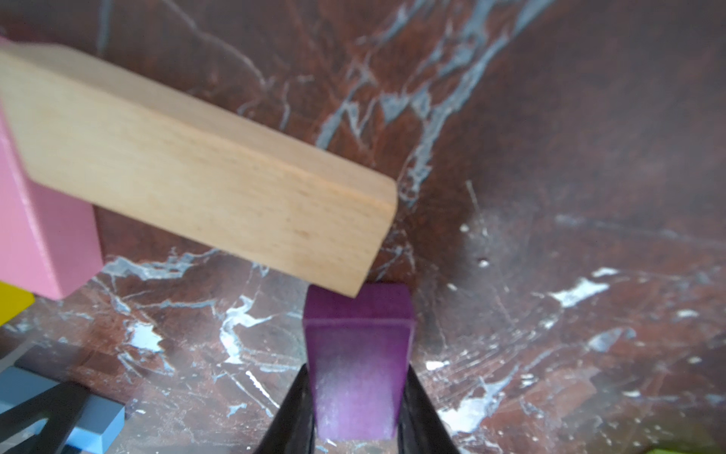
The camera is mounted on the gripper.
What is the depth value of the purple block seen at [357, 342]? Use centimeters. 7 cm
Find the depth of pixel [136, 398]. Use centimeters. 14 cm
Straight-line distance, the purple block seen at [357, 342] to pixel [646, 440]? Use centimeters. 13 cm
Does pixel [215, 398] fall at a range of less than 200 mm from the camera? yes
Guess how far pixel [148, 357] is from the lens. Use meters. 0.12 m
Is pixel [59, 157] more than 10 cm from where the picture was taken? no
